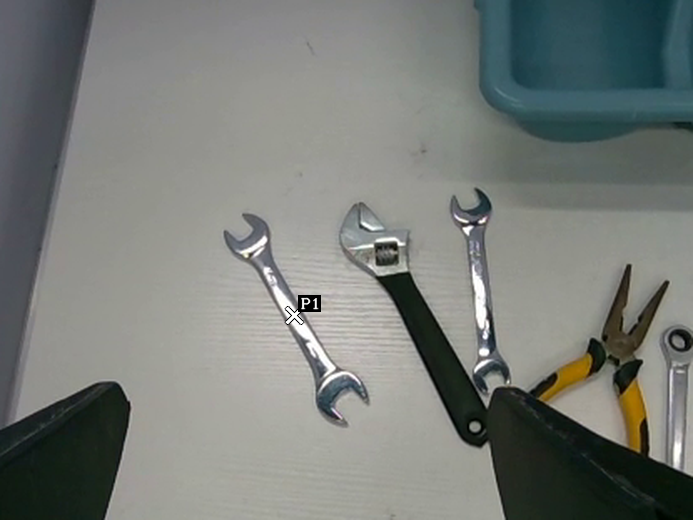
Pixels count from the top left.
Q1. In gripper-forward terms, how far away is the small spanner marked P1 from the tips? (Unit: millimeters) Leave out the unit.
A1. 221

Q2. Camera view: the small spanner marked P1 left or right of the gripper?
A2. left

